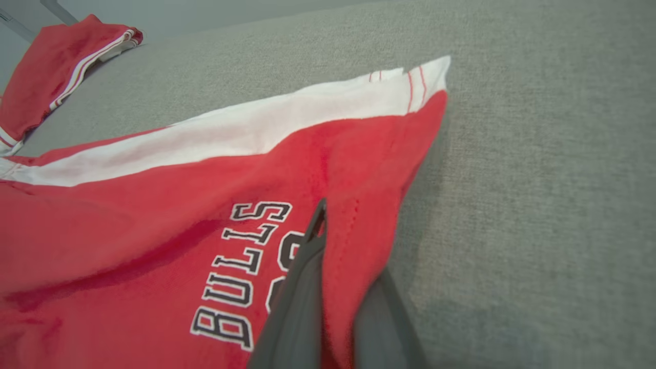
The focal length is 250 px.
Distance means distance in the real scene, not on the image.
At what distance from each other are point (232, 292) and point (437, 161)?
0.335 feet

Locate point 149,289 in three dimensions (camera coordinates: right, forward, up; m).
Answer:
(-0.078, 0.108, -0.047)

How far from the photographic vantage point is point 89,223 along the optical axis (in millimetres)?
136

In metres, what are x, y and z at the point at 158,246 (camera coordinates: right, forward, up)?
(-0.077, 0.113, -0.029)

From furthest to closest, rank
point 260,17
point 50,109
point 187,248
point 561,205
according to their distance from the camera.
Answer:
1. point 260,17
2. point 50,109
3. point 187,248
4. point 561,205

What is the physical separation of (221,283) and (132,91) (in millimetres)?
257

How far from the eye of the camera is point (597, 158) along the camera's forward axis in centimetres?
9.4

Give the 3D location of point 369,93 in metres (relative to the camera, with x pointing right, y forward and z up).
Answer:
(0.021, 0.128, 0.045)

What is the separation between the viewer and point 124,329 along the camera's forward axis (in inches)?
3.95

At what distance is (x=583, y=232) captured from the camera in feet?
0.28

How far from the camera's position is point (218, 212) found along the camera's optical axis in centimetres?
11.6

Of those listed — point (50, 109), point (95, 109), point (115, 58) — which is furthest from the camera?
point (115, 58)

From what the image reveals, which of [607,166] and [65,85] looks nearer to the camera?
[607,166]

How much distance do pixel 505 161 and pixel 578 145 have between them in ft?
0.10

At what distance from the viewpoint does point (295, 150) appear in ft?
0.39

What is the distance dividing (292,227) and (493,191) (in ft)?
0.27

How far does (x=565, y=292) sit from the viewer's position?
0.259ft

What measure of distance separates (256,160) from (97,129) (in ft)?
0.72

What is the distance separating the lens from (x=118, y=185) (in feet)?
0.48

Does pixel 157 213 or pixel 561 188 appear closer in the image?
pixel 561 188

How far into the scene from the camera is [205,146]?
144 mm

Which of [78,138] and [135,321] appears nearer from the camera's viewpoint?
[135,321]

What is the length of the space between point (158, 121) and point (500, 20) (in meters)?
0.26
